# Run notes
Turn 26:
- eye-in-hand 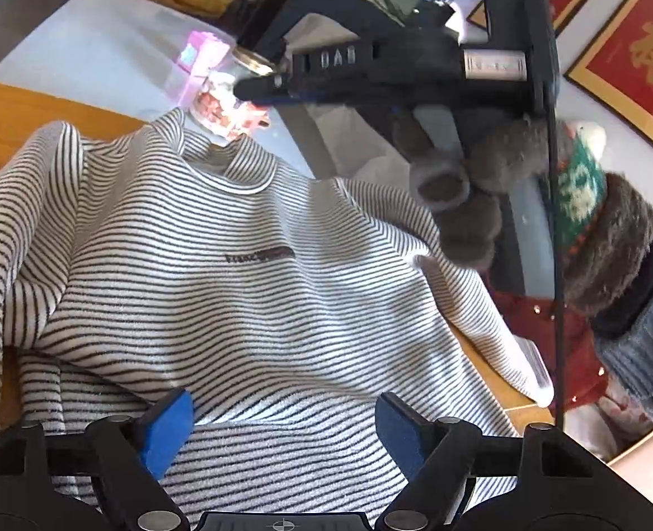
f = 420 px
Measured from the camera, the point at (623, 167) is 1437 mm away.
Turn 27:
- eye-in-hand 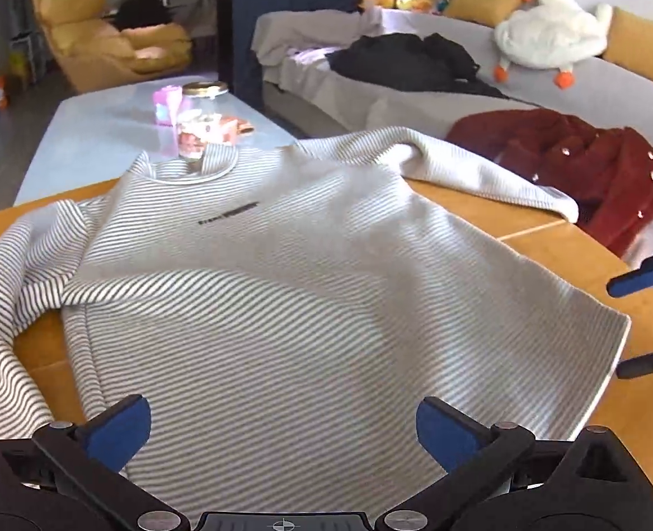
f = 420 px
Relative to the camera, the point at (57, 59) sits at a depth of 1830 mm.
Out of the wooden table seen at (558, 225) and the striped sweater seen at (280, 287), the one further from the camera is the wooden table.
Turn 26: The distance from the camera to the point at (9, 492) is 50 mm.
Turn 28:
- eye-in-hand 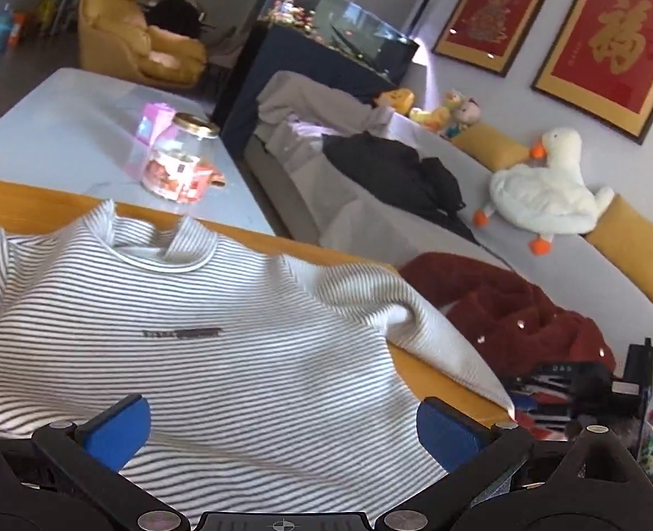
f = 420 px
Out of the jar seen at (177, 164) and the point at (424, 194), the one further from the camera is the point at (424, 194).
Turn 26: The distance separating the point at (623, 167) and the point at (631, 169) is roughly 42 mm.
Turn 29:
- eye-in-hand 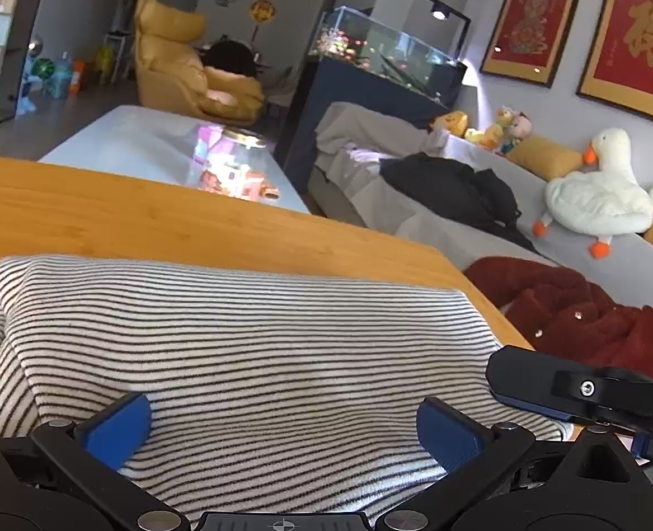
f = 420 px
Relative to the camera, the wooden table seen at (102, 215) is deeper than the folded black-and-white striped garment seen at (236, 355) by 136 mm.
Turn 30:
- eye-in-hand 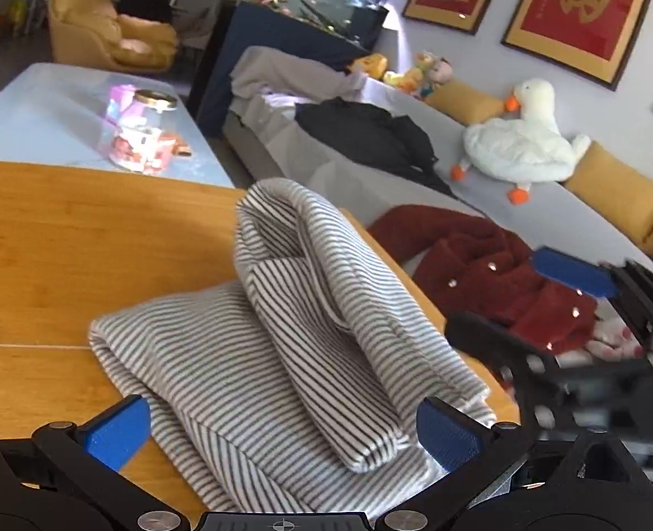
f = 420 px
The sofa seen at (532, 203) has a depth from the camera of 1394 mm.
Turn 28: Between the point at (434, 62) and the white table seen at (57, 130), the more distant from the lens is the point at (434, 62).
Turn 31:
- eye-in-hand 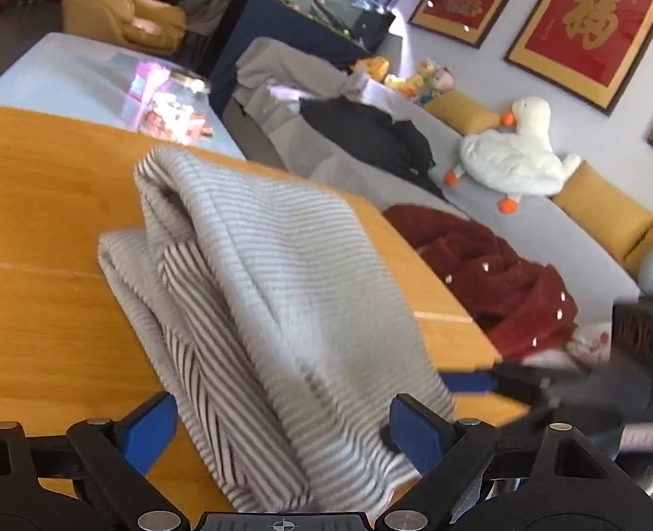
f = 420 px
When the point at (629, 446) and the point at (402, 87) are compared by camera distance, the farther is the point at (402, 87).
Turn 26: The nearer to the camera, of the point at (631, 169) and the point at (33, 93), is the point at (33, 93).
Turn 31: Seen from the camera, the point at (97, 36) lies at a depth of 1688 mm.
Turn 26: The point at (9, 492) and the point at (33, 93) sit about 306 mm from each other.
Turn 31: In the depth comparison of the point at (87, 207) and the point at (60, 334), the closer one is the point at (60, 334).
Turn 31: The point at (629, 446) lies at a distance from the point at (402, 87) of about 2462 mm.
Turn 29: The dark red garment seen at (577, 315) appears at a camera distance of 727 mm.
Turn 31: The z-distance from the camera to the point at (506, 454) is 88 mm.
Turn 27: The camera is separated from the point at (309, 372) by 207 mm.
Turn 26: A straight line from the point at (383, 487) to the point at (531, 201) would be 154 mm long.
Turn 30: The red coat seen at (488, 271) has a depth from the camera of 814 mm.
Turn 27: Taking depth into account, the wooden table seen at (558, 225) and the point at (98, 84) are 2239 mm apart.
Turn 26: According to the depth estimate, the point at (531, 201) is 190 mm from the camera.
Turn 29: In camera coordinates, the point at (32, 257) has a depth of 166 mm.
